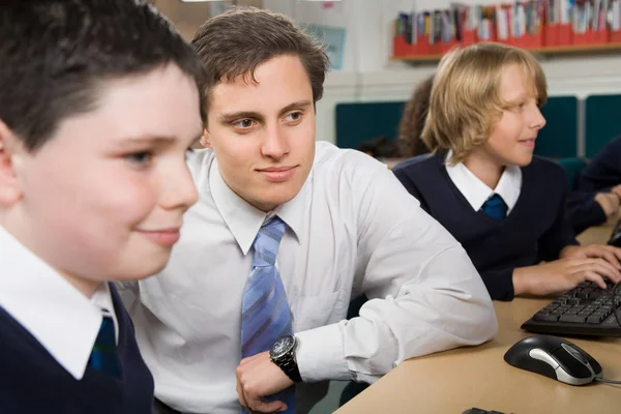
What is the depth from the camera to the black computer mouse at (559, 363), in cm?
101.4
